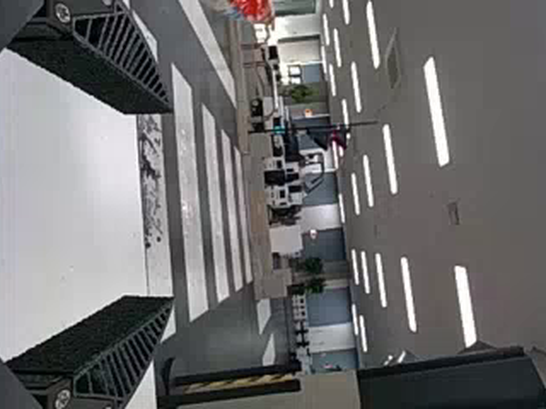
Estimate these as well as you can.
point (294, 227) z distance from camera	889.9 centimeters
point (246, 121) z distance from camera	677.6 centimeters
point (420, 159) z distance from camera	490.8 centimeters
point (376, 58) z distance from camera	666.3 centimeters
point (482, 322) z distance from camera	354.8 centimeters
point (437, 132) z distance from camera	414.8 centimeters
